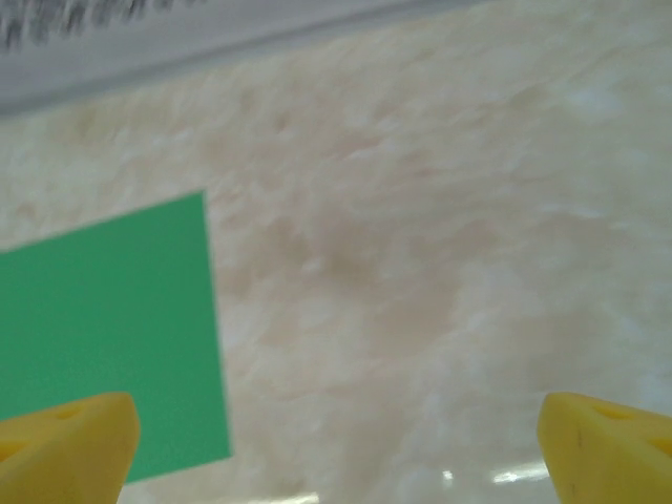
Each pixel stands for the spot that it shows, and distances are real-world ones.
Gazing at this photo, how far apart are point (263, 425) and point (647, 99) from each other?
0.341 meters

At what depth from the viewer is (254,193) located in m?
0.298

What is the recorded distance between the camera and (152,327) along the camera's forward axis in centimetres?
26.7

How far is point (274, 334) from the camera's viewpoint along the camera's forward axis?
0.835ft

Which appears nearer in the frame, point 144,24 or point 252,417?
point 252,417

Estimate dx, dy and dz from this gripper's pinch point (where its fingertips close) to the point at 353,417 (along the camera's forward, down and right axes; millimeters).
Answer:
(136, 54, 9)

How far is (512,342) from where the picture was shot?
0.234 meters

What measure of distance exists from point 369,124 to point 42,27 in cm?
30.7

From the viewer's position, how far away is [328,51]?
346mm

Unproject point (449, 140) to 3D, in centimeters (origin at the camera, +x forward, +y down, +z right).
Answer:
(29.6, -8.3, 8.1)

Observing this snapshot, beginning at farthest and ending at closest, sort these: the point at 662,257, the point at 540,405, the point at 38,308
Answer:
the point at 38,308 > the point at 662,257 > the point at 540,405

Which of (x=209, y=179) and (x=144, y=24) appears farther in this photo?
(x=144, y=24)

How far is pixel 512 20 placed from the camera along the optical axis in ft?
1.108

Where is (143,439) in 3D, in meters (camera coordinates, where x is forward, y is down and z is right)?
(0.239, 0.107, -0.113)

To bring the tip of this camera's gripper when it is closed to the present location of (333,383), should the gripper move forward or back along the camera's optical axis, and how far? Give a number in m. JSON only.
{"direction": "forward", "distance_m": 0.145}

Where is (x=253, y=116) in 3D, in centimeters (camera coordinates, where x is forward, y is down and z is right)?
(32.8, -11.2, -6.6)

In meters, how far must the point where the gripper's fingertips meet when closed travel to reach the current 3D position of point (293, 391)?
0.154

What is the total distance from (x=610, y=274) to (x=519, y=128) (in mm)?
119

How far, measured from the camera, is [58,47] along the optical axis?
1.237 ft

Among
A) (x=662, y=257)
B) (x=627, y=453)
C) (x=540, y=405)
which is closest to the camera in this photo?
(x=627, y=453)

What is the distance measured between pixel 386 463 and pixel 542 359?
10.3 cm

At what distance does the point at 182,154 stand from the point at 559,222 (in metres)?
0.275

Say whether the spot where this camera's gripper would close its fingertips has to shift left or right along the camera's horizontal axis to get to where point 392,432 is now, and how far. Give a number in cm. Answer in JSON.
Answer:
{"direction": "right", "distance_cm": 3.0}

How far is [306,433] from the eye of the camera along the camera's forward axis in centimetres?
22.9

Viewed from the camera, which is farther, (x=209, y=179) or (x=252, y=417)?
(x=209, y=179)

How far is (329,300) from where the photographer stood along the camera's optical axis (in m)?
0.259

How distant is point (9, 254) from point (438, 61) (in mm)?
361
